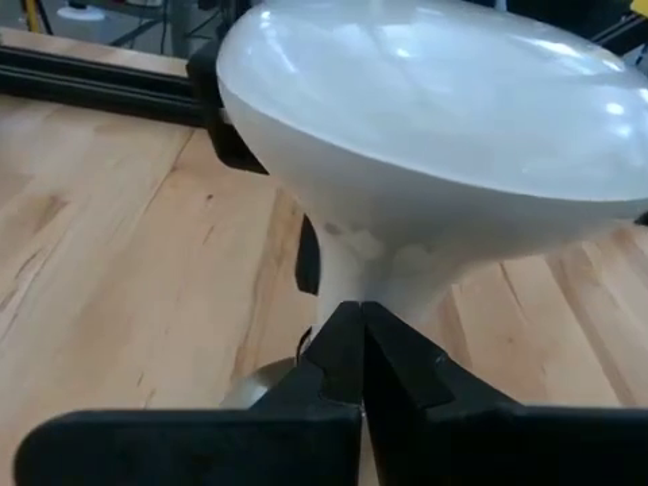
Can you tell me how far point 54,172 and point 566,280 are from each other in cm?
39.9

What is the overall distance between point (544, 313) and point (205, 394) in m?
0.23

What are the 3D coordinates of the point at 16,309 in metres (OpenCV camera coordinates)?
(-0.163, 0.035, 0.230)

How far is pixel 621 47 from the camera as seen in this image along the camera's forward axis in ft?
1.17

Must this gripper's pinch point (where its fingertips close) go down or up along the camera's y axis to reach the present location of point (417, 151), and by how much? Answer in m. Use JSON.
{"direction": "up", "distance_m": 0.037}

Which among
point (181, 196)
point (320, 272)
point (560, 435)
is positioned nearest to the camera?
point (560, 435)

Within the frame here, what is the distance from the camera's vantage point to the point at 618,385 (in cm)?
25.9

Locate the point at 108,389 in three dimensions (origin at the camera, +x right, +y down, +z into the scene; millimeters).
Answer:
(-101, 69, 204)

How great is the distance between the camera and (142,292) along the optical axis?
0.833 ft

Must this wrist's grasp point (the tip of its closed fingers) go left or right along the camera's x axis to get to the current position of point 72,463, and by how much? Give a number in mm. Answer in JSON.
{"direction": "left", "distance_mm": 31}

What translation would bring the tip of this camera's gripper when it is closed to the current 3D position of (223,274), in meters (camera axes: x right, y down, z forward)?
(-0.074, 0.000, 0.166)

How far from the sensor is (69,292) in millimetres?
245

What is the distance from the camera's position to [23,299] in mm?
236

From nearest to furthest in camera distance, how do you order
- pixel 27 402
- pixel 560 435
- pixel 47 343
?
pixel 560 435, pixel 27 402, pixel 47 343

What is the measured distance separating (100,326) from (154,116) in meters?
0.25

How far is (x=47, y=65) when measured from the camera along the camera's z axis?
0.44m

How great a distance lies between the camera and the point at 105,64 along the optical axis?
45.7cm

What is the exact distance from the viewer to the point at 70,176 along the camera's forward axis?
0.33 m

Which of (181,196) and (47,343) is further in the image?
(181,196)

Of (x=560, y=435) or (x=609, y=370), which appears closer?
(x=560, y=435)

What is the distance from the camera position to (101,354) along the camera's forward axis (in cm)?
21.8

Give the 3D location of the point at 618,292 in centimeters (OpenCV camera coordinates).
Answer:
(22.7, 3.8, 33.2)

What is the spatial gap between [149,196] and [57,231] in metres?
0.07

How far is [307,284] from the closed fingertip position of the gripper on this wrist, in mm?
37

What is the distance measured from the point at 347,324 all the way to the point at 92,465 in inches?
2.31

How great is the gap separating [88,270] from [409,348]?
24.0 cm

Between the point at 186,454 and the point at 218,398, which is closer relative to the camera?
the point at 186,454
